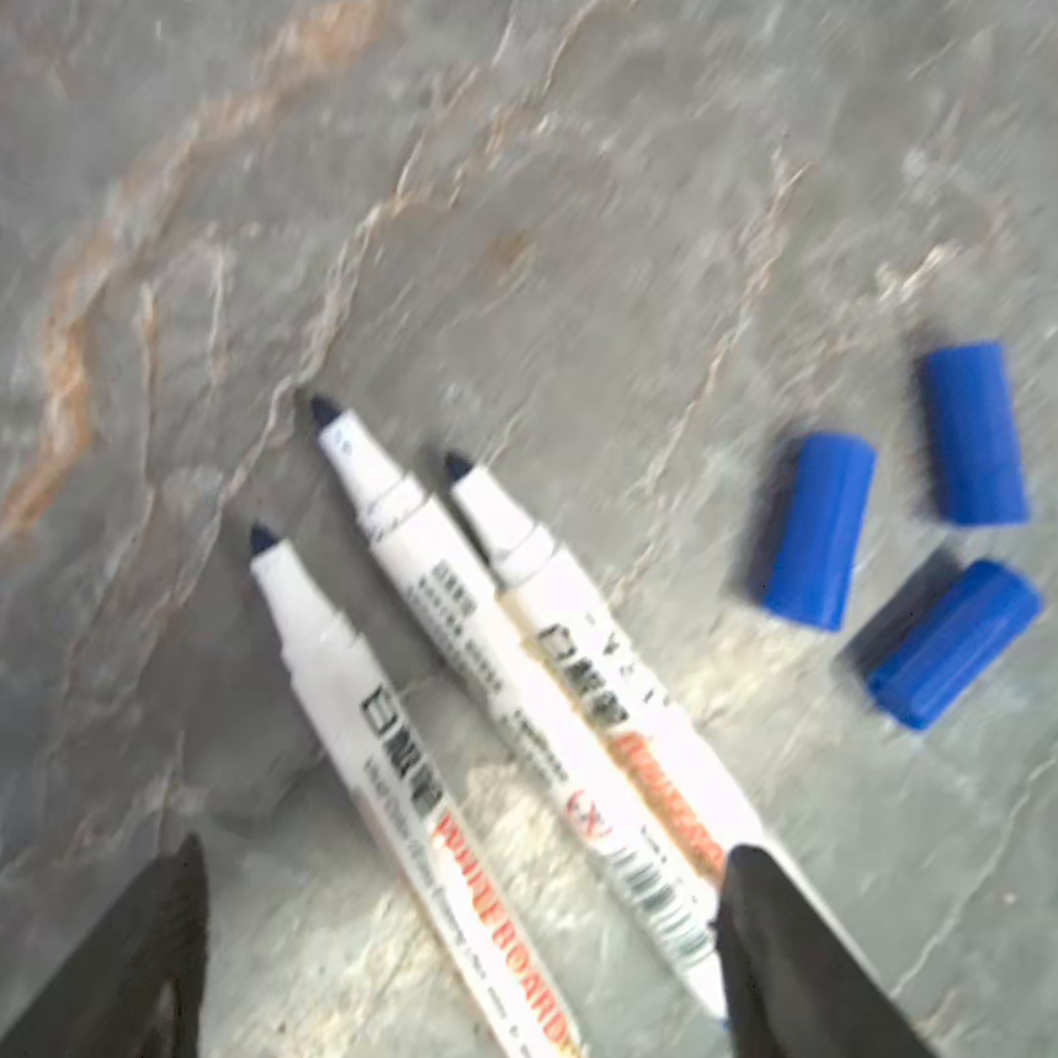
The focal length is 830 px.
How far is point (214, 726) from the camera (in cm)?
14.1
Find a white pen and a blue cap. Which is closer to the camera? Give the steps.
White pen: pixel (423, 549), depth ≈ 13.7 cm
Blue cap: pixel (989, 606), depth ≈ 16.0 cm
Compare the depths: 13.7 < 16.0
Closer to the camera: white pen
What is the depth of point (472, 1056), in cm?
14.5
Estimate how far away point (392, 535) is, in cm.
13.8
